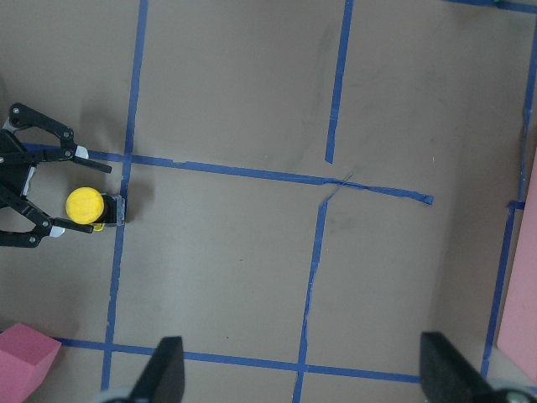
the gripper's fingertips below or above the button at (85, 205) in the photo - Below
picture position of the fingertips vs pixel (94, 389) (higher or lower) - Higher
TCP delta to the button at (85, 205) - Left 205mm, up 30mm, forward 243mm
